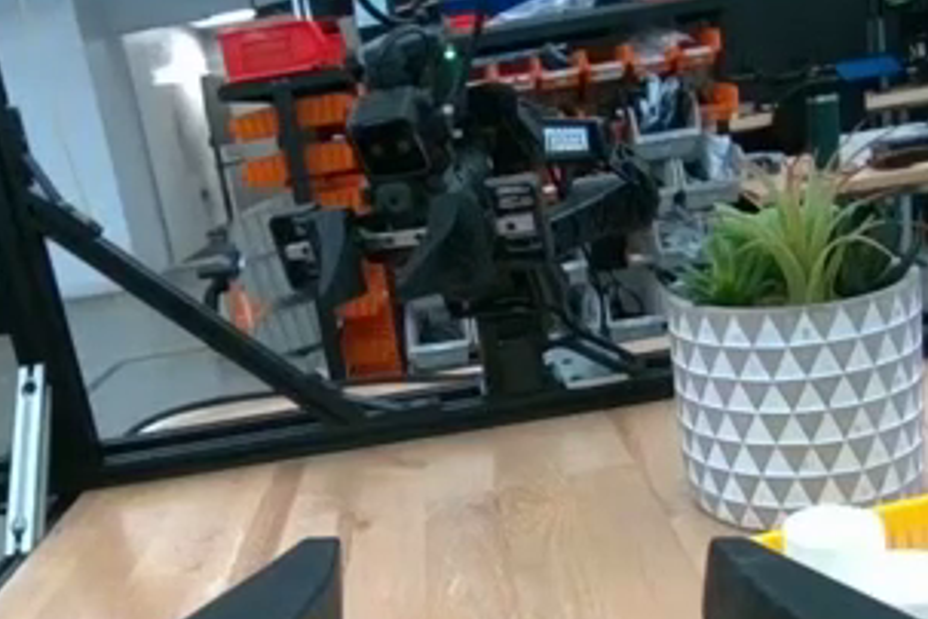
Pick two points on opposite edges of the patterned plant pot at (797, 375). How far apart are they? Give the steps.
True size ~ 12.4 cm
Edges: (681, 418), (922, 390)
Size in pixels = sqrt((922 - 681)**2 + (418 - 390)**2) = 243 px
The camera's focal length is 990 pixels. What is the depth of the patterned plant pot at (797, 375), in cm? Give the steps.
Distance from the camera = focal length * true size / size in pixels = 990 * 12.4 / 243 = 50.5 cm
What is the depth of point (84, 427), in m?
0.778
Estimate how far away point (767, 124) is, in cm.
327.5
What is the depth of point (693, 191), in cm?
206.8
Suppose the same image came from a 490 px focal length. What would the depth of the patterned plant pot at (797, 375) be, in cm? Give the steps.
Distance from the camera = focal length * true size / size in pixels = 490 * 12.4 / 243 = 25.0 cm
